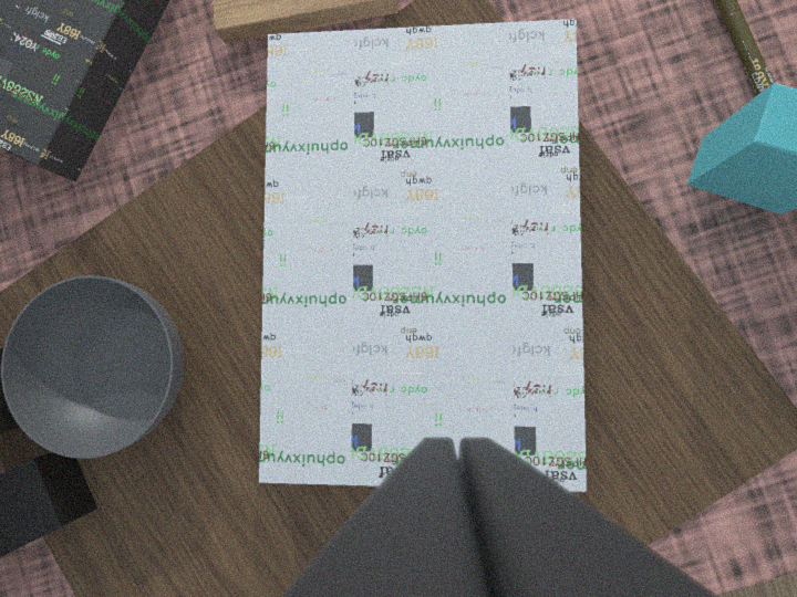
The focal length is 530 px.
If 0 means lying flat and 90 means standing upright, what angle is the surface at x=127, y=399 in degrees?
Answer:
0 degrees.
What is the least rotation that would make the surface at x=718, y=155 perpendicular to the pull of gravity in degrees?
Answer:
90 degrees.
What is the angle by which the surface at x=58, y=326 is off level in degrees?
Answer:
56 degrees.
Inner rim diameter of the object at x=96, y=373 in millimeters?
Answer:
90 millimetres.
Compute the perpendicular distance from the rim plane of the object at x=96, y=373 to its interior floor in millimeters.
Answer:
31 millimetres.
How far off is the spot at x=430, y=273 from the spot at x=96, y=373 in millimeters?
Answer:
199 millimetres.
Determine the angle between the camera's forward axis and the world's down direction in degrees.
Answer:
7 degrees.
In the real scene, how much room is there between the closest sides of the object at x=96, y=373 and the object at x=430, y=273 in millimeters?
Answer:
44 millimetres.
